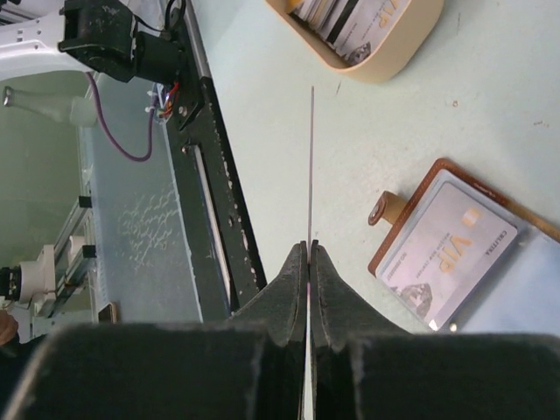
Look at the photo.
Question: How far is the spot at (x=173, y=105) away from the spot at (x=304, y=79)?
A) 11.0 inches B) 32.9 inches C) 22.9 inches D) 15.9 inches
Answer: A) 11.0 inches

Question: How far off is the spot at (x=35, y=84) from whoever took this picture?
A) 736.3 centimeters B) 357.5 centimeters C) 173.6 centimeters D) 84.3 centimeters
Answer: D) 84.3 centimeters

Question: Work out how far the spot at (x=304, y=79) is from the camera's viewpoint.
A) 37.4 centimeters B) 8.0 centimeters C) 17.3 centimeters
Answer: A) 37.4 centimeters

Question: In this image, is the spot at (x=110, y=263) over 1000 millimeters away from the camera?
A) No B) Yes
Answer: A) No

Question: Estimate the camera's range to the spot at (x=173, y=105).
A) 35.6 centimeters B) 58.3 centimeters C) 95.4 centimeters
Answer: B) 58.3 centimeters

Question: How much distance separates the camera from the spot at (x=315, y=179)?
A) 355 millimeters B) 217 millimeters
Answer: A) 355 millimeters

